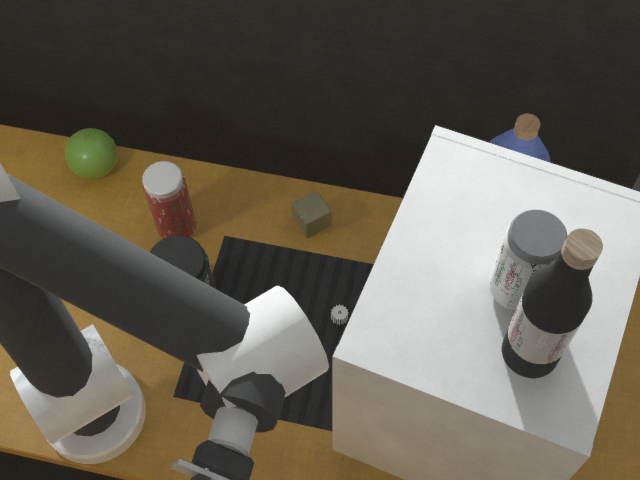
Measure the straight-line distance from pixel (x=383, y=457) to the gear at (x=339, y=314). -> 0.8 ft
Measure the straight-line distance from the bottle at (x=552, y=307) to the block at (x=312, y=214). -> 2.0 ft
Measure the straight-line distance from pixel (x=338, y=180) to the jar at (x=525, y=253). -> 3.6 ft
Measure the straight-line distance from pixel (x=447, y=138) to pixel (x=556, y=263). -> 1.1 ft
